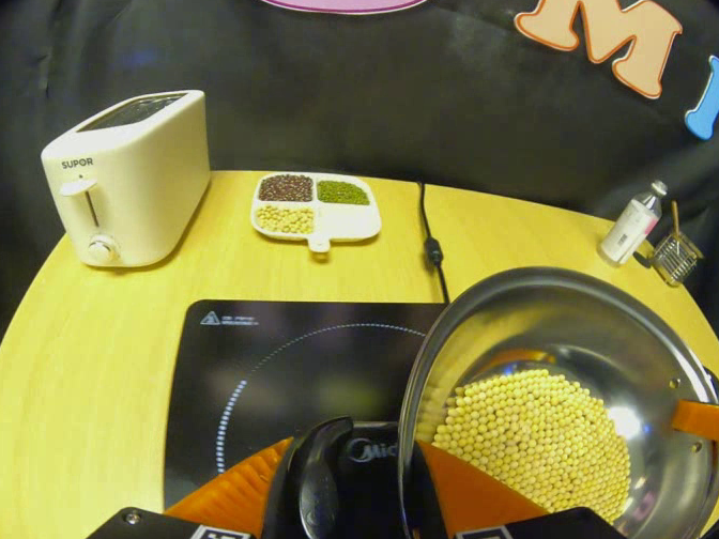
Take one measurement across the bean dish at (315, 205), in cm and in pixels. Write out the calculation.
Physical span ≈ 15.7 cm
Edge pixels: (251, 213), (379, 213)
Span in the image = 379 − 251 = 128 px
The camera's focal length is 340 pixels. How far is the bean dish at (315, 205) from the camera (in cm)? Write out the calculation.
Distance = focal length × physical span ÷ span in the image = 340 × 15.7 ÷ 128 = 41.7 cm
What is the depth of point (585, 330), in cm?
21.3
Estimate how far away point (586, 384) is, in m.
0.22
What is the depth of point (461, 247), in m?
0.42
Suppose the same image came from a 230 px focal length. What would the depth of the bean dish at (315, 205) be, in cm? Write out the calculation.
Distance = focal length × physical span ÷ span in the image = 230 × 15.7 ÷ 128 = 28.2 cm
